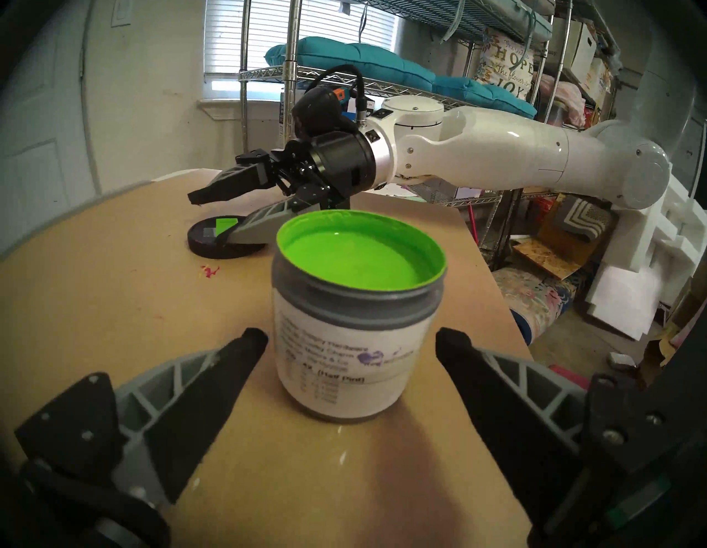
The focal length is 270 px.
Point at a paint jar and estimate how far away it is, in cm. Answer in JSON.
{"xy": [340, 328], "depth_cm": 8.9}
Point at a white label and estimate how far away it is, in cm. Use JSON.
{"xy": [342, 371], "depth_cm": 10.0}
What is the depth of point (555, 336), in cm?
141.2
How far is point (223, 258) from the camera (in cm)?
21.9
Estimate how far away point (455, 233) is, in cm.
33.7
